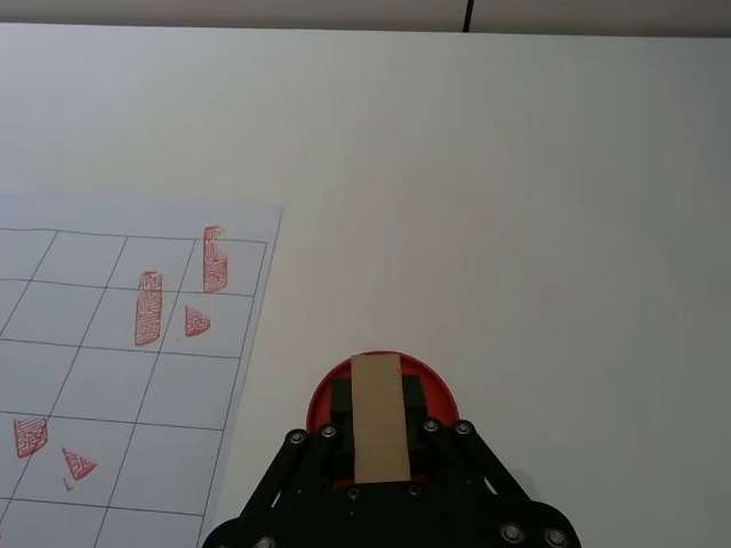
Prompt: Give me the range from the camera to the spot at (532, 37). Measure in centimeters. No need to be exact. Answer in JSON.
Response: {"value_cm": 33}

Prompt: How far away does the spot at (287, 71) sit from the point where this was shot? Measure in centimeters. No need to be exact. Answer in JSON.
Response: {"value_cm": 32}

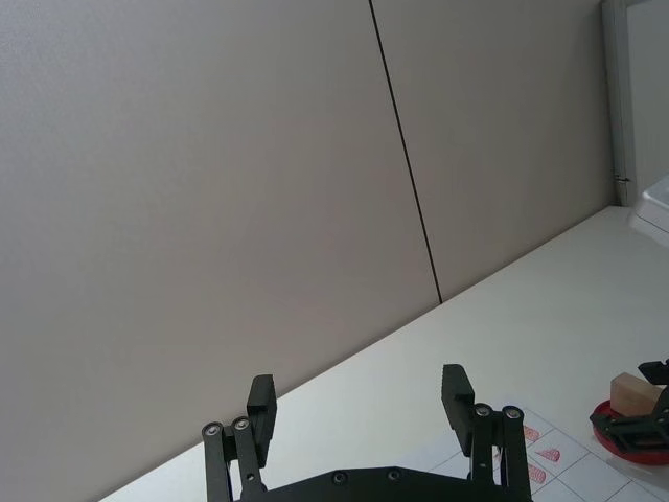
Prompt: Give me the range from the camera to the spot at (237, 312). Measure in centimeters. No need to be exact. Answer in JSON.
Response: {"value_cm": 46}

Prompt: How far away does the spot at (282, 380) sit from the point where this was shot? Measure in centimeters. No need to be exact. Answer in JSON.
Response: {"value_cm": 49}

